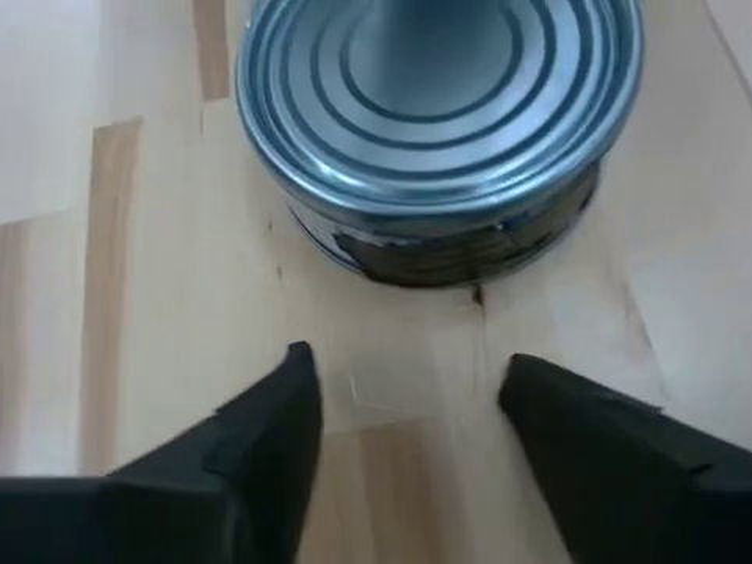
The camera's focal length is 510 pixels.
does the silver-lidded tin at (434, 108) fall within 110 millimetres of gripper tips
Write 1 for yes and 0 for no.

1

